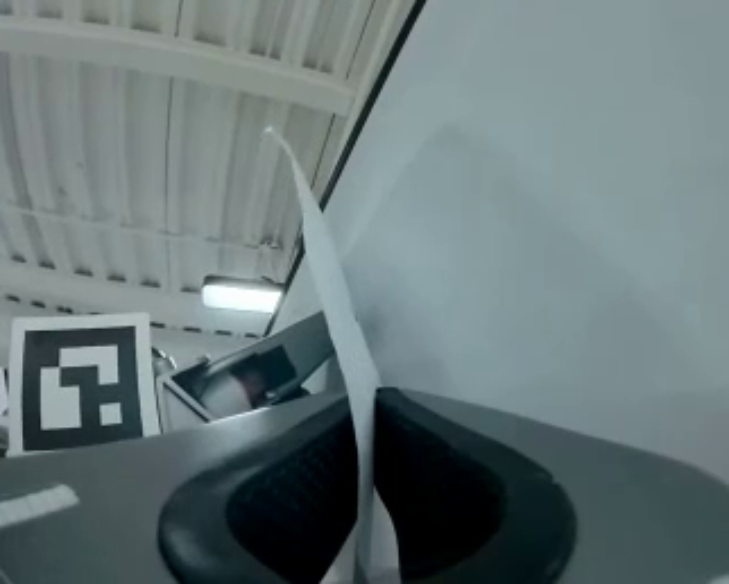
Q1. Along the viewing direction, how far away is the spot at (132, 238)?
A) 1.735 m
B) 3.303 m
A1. A

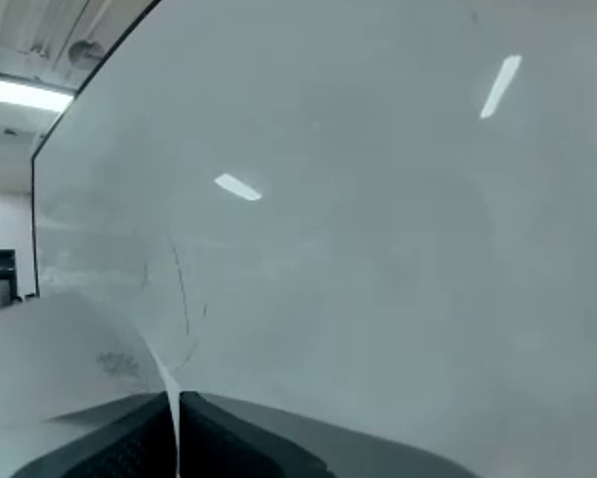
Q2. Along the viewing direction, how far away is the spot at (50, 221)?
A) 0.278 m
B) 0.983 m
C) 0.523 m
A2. C

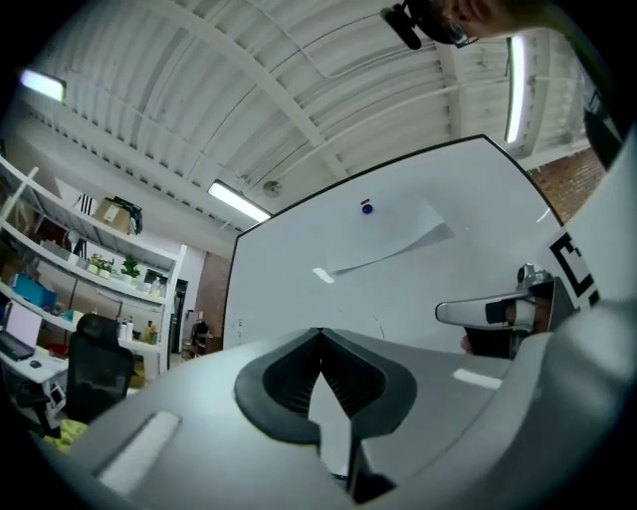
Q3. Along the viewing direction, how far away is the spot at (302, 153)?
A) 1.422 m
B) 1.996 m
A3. A

